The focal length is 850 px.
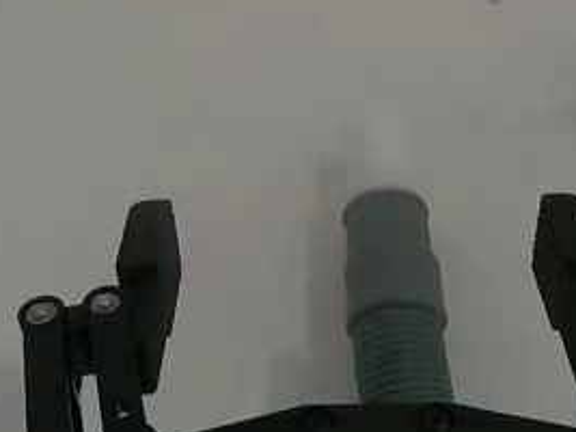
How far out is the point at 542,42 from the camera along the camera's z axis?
289 mm

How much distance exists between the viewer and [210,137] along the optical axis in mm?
258

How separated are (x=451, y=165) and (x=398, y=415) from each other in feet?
0.523

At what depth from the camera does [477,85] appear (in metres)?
0.275

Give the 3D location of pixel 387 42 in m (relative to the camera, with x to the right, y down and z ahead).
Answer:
(0.034, -0.060, 0.288)

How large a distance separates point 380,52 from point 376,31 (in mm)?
11

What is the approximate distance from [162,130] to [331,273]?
0.235 feet

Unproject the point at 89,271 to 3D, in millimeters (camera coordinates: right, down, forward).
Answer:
(-51, 14, 227)

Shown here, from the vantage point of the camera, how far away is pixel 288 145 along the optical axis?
10.10 inches

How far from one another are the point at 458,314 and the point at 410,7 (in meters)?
0.129

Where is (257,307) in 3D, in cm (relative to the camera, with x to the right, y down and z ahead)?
(-0.7, 2.3, 22.1)

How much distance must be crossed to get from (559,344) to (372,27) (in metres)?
0.132

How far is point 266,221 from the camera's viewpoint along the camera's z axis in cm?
23.8

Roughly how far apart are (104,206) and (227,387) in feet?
0.215

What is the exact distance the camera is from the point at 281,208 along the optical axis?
241 mm

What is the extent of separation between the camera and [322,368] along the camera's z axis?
210 millimetres

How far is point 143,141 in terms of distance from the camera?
0.841 ft

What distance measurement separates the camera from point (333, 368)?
21.0cm
